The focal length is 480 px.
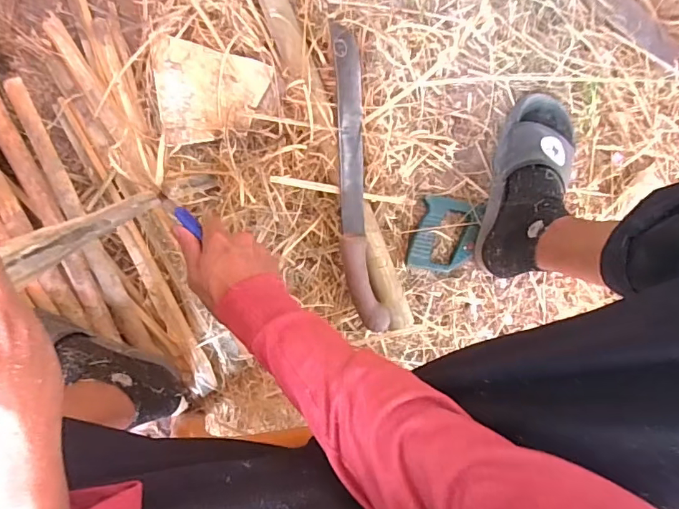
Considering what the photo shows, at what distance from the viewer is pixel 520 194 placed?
1.982ft

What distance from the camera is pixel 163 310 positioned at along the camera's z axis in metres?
0.60

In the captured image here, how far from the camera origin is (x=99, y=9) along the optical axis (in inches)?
26.38

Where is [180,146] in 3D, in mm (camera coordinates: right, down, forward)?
(-211, -142, 637)

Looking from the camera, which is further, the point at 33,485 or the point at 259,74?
the point at 259,74

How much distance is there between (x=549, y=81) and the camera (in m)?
0.68

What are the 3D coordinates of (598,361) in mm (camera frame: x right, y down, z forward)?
(155, 64, 295)

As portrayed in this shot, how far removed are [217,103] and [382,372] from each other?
455 mm

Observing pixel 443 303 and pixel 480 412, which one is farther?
pixel 443 303

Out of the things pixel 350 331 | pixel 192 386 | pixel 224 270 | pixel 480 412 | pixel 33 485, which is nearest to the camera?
pixel 33 485

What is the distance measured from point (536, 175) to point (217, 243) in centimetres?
39.9

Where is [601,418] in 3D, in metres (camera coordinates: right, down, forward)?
(0.157, 0.099, 0.295)

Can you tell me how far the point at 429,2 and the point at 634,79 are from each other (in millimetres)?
311

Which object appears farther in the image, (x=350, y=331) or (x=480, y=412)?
(x=350, y=331)

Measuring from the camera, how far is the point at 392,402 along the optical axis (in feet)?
1.09

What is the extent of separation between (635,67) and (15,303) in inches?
31.70

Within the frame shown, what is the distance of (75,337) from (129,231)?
147mm

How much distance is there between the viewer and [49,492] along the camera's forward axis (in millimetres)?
213

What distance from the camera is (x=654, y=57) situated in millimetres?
707

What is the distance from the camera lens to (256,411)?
591 mm

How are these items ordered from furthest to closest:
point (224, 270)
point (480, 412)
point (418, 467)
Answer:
point (224, 270) → point (480, 412) → point (418, 467)

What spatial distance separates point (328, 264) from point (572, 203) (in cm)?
35.3

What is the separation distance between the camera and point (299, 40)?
637 mm
